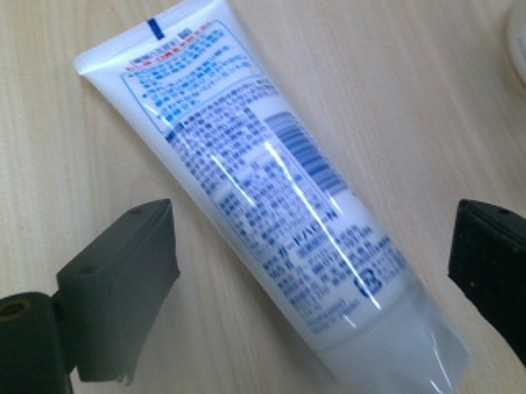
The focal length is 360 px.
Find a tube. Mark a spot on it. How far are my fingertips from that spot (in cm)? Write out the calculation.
Where the fingertips would meet: at (308, 224), depth ≈ 11.2 cm
Tube: at (278, 197), depth ≈ 10.2 cm
Ahead = object depth - fingertip depth = 10.2 - 11.2 = -1.0 cm
Right of the fingertips ≈ -0.9 cm
Down from the fingertips ≈ -0.8 cm
Straight-line distance = sqrt(ahead^2 + right^2 + down^2) = sqrt((-1.0)^2 + (-0.9)^2 + (-0.8)^2) = 1.6 cm
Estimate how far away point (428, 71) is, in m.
0.150
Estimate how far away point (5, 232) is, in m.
0.127
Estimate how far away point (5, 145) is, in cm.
13.2
